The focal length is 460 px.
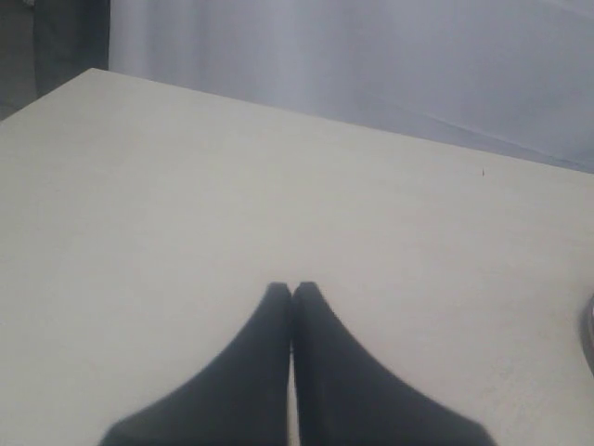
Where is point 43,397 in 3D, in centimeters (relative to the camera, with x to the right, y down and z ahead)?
(-14.8, 11.4, 27.1)

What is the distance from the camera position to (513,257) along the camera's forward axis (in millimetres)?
454

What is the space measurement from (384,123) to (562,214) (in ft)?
1.541

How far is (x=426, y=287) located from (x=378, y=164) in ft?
0.707

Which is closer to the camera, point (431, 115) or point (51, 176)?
point (51, 176)

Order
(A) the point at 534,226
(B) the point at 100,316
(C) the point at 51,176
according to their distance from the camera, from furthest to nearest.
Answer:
(A) the point at 534,226 > (C) the point at 51,176 > (B) the point at 100,316

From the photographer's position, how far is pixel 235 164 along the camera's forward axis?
0.520m

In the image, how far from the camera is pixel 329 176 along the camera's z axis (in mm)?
536

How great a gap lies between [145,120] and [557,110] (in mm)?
780

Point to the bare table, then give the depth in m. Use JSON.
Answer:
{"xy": [187, 186], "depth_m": 0.471}

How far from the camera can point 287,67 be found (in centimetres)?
91.5

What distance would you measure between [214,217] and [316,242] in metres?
0.100

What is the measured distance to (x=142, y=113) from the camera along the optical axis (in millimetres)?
583

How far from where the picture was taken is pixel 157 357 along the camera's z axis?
0.992 ft

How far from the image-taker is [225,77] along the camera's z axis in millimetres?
937

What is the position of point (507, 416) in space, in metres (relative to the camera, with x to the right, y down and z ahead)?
(0.140, 0.142, 0.305)

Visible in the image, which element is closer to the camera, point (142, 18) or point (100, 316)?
point (100, 316)

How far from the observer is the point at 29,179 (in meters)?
0.438
